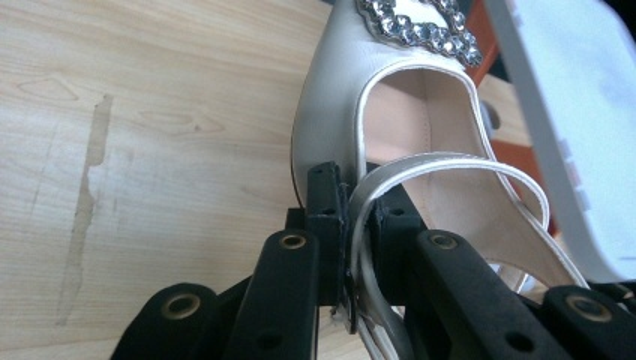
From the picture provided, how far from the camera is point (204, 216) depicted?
0.234 meters

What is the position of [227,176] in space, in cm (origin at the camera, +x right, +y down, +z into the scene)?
(-7.1, -0.3, 25.3)

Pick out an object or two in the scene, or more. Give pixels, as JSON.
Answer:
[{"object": "shoe", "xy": [420, 135]}]

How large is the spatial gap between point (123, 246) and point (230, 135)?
0.369 feet

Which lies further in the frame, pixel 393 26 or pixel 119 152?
pixel 119 152

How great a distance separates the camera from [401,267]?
8.2 cm

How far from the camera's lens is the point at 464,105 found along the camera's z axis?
0.161m

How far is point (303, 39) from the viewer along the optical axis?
1.143 ft

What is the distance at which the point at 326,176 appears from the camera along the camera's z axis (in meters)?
0.102

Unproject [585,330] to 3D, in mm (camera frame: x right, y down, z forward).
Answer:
(42, 24, 51)

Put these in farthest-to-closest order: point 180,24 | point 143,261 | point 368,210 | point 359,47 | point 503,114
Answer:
point 503,114, point 180,24, point 143,261, point 359,47, point 368,210

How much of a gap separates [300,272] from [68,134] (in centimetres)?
22.1

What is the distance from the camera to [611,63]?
0.291 metres

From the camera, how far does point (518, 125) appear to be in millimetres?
520

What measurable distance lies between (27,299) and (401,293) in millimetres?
202

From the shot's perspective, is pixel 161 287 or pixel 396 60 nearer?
pixel 396 60

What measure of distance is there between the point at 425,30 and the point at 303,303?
14.6 cm

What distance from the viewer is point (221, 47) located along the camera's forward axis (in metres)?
0.293
